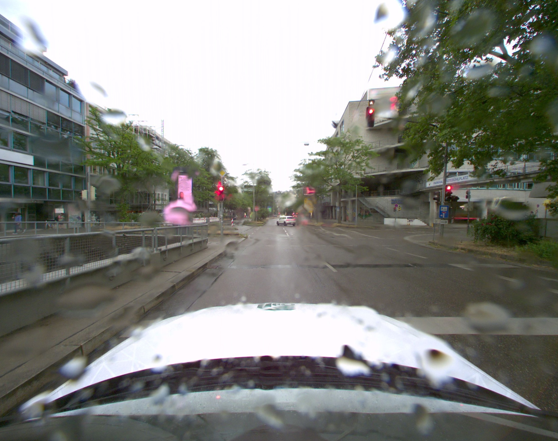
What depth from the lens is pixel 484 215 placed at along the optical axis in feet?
35.1

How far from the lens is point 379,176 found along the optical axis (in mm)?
41888

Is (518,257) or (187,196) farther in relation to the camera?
(187,196)

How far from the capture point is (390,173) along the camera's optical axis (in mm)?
39609

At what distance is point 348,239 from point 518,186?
39.0 m

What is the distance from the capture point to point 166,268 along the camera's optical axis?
6.25m

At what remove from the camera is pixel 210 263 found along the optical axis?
7652mm

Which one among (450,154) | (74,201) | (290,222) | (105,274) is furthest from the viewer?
(290,222)

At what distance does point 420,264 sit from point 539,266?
10.4 ft

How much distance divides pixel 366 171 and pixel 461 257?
36.3m

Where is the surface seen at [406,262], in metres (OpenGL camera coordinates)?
(4.08, -1.34, -7.51)

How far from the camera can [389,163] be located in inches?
1638

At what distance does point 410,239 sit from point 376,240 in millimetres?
1931

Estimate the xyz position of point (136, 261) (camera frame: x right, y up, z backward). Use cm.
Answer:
(-334, -95, -532)

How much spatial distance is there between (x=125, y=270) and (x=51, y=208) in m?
31.0

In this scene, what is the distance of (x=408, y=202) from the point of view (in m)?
38.0

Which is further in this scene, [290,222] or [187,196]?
[290,222]

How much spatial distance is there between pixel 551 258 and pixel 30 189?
3524 centimetres

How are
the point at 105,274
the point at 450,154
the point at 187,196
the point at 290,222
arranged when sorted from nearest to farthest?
1. the point at 105,274
2. the point at 450,154
3. the point at 187,196
4. the point at 290,222

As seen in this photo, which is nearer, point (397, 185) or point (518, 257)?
point (518, 257)

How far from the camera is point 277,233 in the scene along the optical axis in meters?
20.7

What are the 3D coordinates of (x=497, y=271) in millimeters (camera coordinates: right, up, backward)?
(5927, -1373, -6420)

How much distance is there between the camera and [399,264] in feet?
24.3
